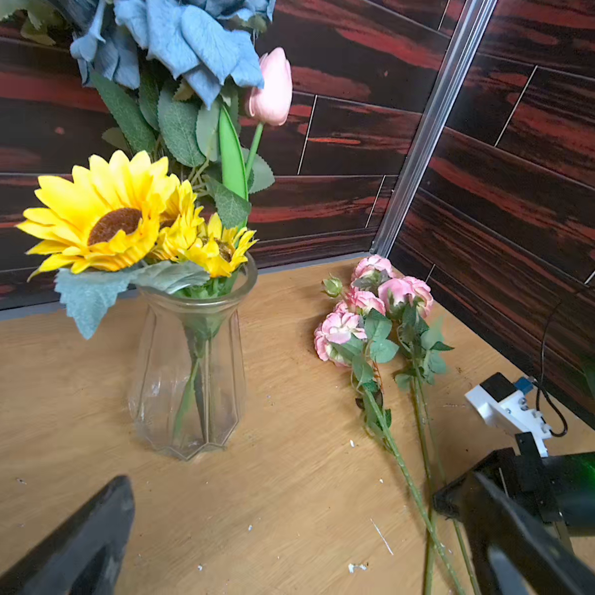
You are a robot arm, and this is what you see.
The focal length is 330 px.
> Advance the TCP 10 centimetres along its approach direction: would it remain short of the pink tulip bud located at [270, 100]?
Yep.
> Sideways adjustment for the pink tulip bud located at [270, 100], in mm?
Close to 13 millimetres to the left.
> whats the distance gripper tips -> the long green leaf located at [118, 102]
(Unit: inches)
That's about 9.1 inches.
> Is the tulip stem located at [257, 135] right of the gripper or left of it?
Confirmed: left.
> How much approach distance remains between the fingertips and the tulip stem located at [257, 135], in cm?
About 21.2 centimetres, forward only.
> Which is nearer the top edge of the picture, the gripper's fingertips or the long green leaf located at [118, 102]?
The long green leaf located at [118, 102] is closer to the top edge than the gripper's fingertips.
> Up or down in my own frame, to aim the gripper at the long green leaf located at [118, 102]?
The gripper should go up.
